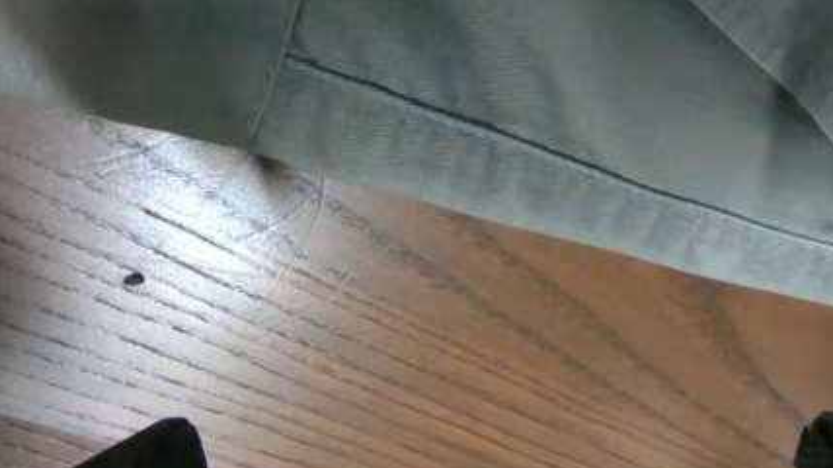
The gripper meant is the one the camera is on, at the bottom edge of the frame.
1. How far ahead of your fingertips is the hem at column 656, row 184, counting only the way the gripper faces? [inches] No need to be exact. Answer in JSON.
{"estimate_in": 2}
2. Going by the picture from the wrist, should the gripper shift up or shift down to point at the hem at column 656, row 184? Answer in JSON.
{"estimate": "up"}
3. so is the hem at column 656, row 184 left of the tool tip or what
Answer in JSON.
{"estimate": false}
